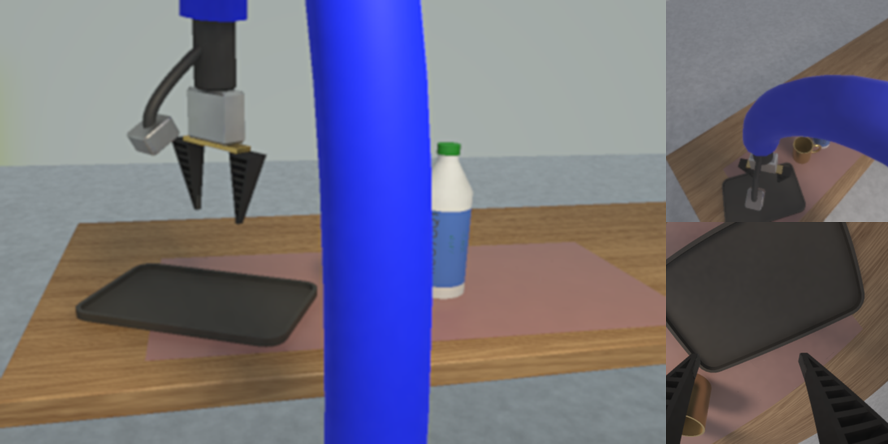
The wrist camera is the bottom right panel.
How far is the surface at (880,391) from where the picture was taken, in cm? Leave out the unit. 180.5
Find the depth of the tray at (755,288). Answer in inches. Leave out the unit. 8.2
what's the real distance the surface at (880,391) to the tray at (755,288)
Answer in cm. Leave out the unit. 215.8
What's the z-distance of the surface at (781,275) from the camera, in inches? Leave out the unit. 8.1
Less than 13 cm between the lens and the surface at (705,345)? no
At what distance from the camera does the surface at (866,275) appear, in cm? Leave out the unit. 22.6
